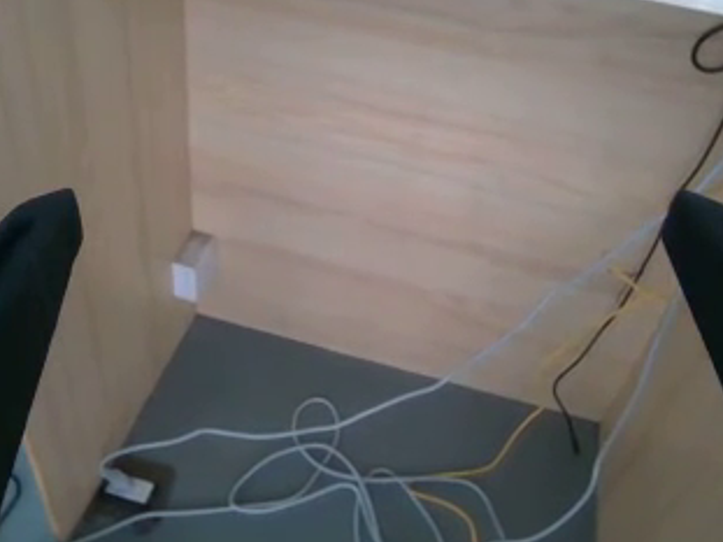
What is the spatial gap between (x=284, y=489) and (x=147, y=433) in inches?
9.43

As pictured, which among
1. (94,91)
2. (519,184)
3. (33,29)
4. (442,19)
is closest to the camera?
(33,29)

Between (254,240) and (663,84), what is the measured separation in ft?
2.053

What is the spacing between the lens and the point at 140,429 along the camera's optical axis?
1.234m

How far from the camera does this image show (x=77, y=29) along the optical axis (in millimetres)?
728

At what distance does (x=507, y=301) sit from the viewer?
1184 mm

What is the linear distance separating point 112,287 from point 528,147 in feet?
1.849

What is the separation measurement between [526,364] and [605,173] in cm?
38.4

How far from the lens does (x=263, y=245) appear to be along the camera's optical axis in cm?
121.6

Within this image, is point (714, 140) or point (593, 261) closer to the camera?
point (714, 140)

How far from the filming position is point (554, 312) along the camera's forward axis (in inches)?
45.84

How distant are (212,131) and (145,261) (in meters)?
0.206

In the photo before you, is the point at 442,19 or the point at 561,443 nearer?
the point at 442,19

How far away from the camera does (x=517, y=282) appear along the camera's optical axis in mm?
1153

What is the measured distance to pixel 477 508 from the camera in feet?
3.915

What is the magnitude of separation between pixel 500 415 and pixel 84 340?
679 millimetres

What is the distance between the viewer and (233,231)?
1204mm

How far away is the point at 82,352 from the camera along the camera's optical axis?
96.3 centimetres

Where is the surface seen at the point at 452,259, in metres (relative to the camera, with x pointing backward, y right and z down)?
(-1.152, 0.133, -0.019)

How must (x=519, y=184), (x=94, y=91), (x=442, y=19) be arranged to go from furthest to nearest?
1. (x=519, y=184)
2. (x=442, y=19)
3. (x=94, y=91)

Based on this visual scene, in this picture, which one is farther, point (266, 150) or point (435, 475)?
point (435, 475)

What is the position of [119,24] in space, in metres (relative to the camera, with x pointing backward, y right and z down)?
(-0.804, -0.257, -0.264)

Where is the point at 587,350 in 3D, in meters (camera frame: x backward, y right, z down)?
(-1.197, 0.340, 0.118)
